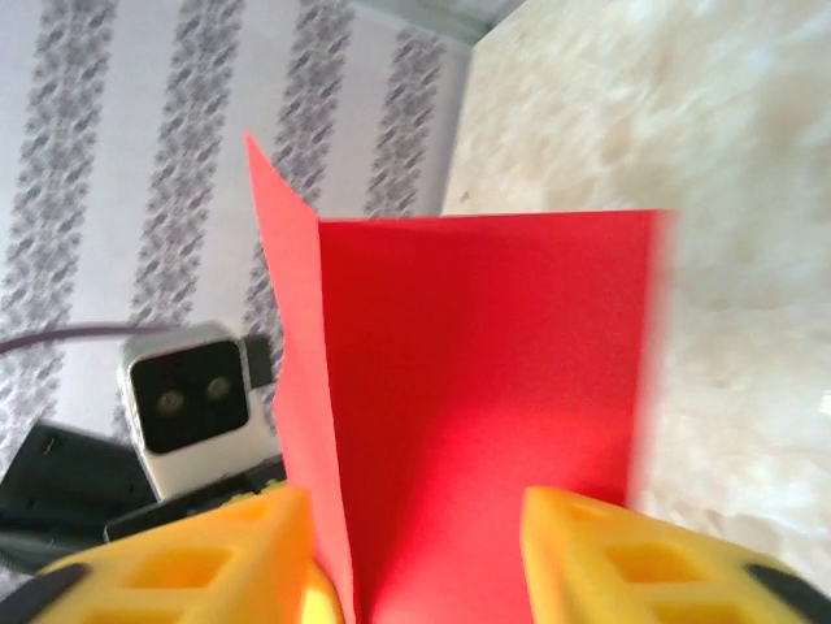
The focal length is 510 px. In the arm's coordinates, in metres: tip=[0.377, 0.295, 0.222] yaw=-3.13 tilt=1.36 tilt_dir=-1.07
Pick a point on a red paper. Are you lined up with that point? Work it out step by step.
Red paper: pixel (462, 360)
Going straight down, the gripper lands at: (451, 513)
Error right in the picture ≈ 0.018 m
Error up in the picture ≈ 0.023 m
Picture right, in the arm's axes = (cos(yaw), sin(yaw)) = (cos(-3.13), sin(-3.13)) = (-1.000, -0.012)
Picture up, in the arm's axes = (-sin(yaw), cos(yaw)) = (0.012, -1.000)
Move = error right · picture right + error up · picture up = 0.018 · (-1.000, -0.012) + 0.023 · (0.012, -1.000) = (-0.018, -0.023) m
Goal = tip + move = (0.377, 0.295) + (-0.018, -0.023) = (0.359, 0.272) m
Length of the move = √((-0.018)² + (-0.023)²) = 0.029 m
Lined up (within 0.02 m)? 0.029 ≥ 0.02, so no
